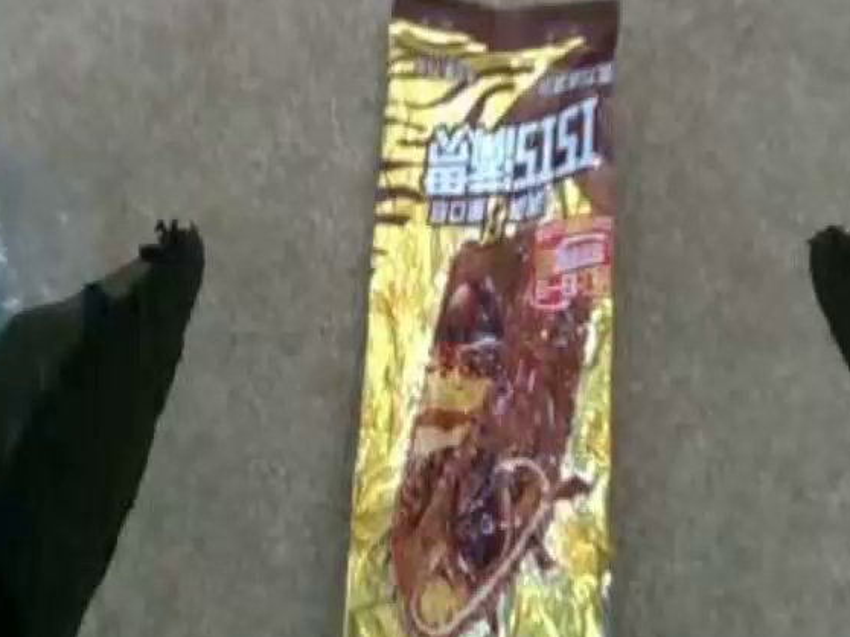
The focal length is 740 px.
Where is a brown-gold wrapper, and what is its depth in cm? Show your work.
Position in the image: (479, 524)
Edge pixels: (364, 365), (610, 367)
Size in pixels = sqrt((610 - 364)**2 + (367 - 365)**2) = 246 px
Physical size ~ 6.9 cm
Distance = focal length * physical size / size in pixels = 740 * 6.9 / 246 = 20.8 cm
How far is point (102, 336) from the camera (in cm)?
9.4
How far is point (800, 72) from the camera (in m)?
0.242
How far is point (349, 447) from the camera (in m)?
0.214
